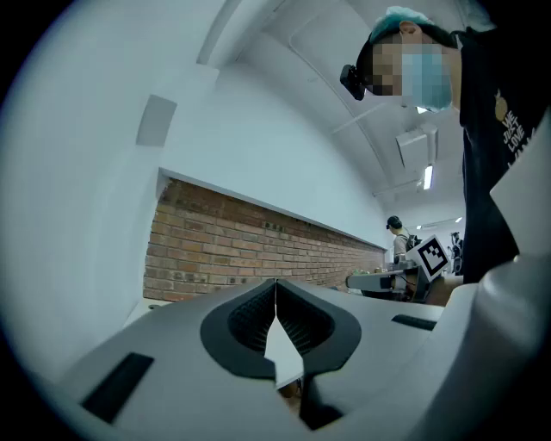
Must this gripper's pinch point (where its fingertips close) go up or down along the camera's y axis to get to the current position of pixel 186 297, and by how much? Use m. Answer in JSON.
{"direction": "down", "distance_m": 0.396}

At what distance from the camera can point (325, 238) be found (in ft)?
4.845

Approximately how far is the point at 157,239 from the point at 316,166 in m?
1.534

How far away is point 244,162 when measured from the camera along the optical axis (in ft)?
2.643

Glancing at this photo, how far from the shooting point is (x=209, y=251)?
72.1cm

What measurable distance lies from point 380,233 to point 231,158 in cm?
396.1

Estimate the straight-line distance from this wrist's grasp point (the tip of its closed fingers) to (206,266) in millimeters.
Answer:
754

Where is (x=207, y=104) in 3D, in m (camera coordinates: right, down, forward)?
(-0.479, -0.790, 0.668)

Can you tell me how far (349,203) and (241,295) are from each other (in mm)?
2069

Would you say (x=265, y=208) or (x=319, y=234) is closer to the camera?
(x=265, y=208)

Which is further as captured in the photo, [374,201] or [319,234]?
[374,201]

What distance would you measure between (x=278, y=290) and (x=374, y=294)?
0.224 m

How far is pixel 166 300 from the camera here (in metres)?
0.511

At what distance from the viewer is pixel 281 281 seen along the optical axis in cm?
10.0

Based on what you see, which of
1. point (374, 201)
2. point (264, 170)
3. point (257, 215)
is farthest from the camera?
point (374, 201)

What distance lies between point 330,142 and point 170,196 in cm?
221.8

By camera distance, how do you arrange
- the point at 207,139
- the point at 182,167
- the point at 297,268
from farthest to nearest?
the point at 297,268
the point at 207,139
the point at 182,167

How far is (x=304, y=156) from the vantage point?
1260 millimetres

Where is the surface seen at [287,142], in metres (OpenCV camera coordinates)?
(0.114, -0.722, 1.136)

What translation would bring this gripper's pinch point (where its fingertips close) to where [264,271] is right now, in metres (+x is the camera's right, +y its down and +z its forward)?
(-0.091, 0.346, 0.812)

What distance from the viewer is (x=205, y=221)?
0.739 m

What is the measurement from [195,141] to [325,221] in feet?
4.170

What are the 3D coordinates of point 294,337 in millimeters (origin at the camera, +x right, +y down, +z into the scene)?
(14, 91, 78)

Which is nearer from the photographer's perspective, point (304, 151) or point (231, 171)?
point (231, 171)

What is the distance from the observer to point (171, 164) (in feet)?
1.728

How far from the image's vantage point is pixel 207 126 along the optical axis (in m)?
0.666

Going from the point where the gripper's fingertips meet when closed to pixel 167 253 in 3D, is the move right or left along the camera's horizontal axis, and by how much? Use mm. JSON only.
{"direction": "left", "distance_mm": 598}
